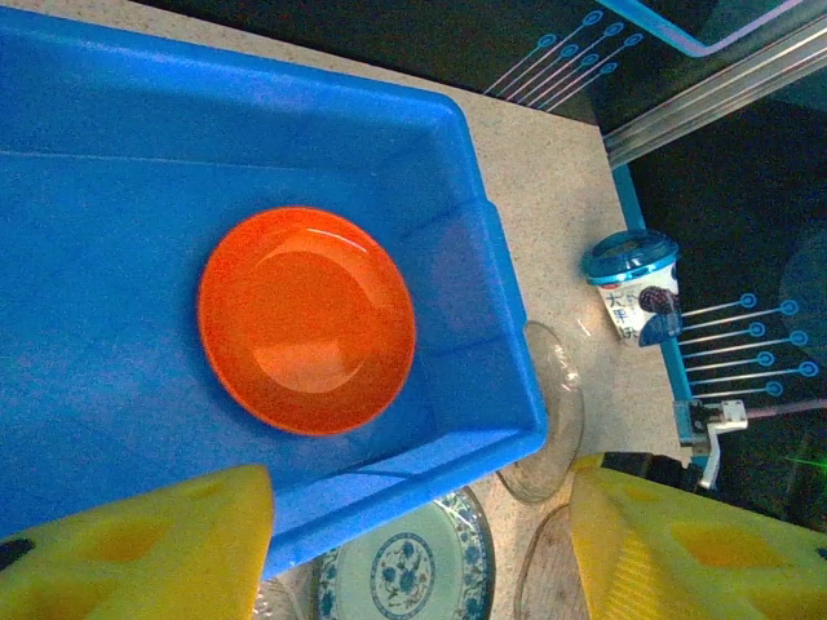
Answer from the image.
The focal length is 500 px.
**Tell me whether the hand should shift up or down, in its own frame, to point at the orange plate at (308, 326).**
down

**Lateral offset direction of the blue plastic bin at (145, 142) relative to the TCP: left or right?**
left

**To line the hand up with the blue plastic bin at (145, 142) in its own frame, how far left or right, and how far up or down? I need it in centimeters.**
left by 15.8 / up by 2.8

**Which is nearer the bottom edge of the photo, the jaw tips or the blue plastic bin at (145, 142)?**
the jaw tips

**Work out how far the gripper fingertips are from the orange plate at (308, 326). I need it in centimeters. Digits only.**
25.3

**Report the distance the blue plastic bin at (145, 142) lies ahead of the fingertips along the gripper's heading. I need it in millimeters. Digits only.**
225

